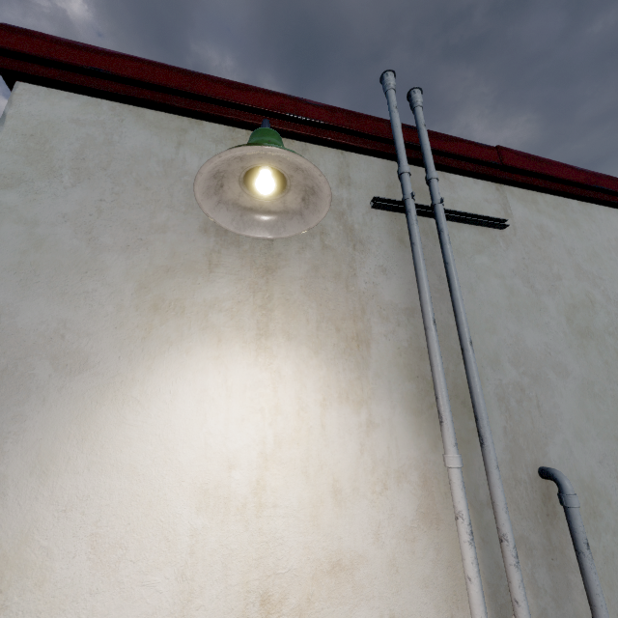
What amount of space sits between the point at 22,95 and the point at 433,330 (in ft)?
7.59

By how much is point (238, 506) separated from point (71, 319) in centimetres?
98

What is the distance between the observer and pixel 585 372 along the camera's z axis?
189 cm

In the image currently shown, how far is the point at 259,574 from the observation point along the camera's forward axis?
1119mm

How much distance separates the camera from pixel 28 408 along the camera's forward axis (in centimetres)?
110

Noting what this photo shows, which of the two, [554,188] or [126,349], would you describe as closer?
[126,349]

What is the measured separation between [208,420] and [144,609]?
0.60 m

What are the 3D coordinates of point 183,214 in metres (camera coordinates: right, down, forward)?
(-0.61, -0.46, 1.52)

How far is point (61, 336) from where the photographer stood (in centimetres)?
120

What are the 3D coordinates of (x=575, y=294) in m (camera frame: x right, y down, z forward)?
(1.82, -0.10, 2.11)

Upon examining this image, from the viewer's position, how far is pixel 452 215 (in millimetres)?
1959

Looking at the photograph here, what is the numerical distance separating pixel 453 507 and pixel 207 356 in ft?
4.01

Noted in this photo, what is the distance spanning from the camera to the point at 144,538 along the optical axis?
3.50 feet

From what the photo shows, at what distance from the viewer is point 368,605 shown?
1.18 metres

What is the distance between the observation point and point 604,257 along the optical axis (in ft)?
7.68

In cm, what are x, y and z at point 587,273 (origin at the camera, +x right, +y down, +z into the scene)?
(200, -25, 222)

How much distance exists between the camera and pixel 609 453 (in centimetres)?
173

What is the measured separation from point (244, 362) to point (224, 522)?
1.96 ft

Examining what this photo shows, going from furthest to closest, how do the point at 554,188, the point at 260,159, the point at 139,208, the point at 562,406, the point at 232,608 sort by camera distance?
the point at 554,188 > the point at 562,406 > the point at 139,208 > the point at 232,608 > the point at 260,159

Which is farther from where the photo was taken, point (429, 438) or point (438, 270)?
point (438, 270)

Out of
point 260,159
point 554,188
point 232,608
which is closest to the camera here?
point 260,159

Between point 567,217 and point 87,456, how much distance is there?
3.30 meters

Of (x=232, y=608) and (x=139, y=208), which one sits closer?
(x=232, y=608)
